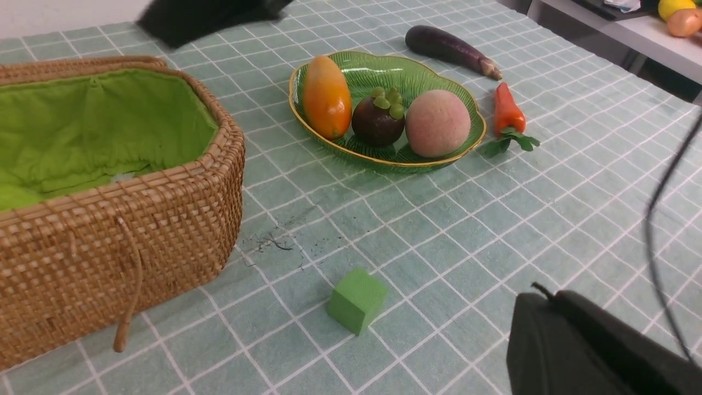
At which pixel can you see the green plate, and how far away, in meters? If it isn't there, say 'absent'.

(384, 68), 0.736 metres

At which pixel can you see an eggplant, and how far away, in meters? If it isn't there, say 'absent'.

(449, 48), 0.838 metres

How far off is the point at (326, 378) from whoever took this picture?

Looks like 0.397 metres.

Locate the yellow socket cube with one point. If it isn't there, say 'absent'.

absent

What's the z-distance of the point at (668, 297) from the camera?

The depth is 0.537 metres.

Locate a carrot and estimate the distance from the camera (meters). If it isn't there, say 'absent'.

(507, 110), 0.677 metres

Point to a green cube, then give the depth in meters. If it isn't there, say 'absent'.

(358, 300), 0.406 metres

